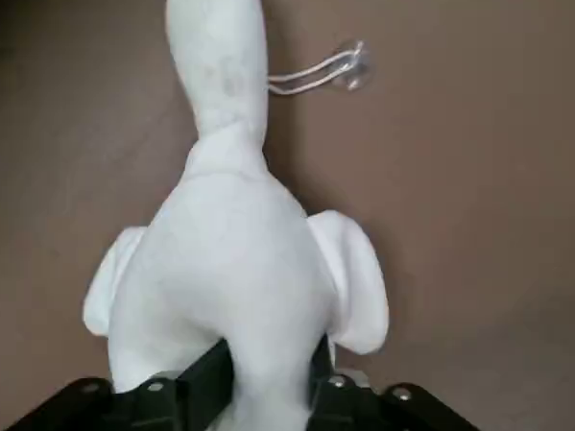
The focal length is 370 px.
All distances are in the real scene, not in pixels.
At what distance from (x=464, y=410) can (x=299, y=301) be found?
0.460ft

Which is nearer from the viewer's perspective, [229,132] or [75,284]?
[229,132]

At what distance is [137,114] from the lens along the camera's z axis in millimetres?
213

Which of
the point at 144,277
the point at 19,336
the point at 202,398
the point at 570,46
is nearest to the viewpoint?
the point at 202,398

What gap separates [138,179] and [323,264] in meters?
0.13

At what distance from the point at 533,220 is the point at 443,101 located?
8.0cm

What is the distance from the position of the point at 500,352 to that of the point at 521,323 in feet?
0.07

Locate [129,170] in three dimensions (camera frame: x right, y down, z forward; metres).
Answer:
(-0.091, -0.026, 0.214)

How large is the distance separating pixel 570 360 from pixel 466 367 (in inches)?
2.17

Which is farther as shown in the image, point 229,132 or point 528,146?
point 528,146

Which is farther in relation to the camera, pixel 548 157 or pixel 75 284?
pixel 75 284

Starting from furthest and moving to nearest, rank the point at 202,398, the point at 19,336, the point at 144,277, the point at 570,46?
the point at 19,336, the point at 570,46, the point at 144,277, the point at 202,398

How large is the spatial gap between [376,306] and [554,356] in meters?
0.12

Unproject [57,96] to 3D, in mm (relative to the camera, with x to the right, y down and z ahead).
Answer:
(-133, -69, 216)

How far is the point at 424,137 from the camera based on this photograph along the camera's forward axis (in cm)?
19.9

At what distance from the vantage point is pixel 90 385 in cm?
10.2

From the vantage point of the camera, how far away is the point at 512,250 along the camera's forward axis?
0.20 metres

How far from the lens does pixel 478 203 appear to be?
0.20 meters

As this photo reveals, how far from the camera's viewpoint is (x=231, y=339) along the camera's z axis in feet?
0.42

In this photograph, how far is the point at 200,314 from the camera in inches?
5.20

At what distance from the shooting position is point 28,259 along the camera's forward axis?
8.70 inches

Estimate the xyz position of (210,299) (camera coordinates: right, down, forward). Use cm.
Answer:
(-2.7, 2.9, 13.0)

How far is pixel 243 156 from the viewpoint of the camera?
0.504 ft
